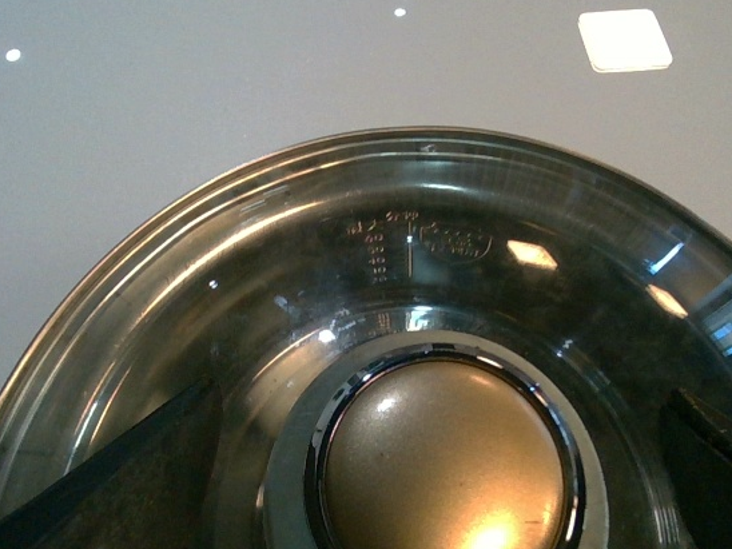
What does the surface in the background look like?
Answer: It is a plain, smooth grey surface.
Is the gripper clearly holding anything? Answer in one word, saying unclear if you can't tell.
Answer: Unclear
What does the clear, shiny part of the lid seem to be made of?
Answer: Clear glass
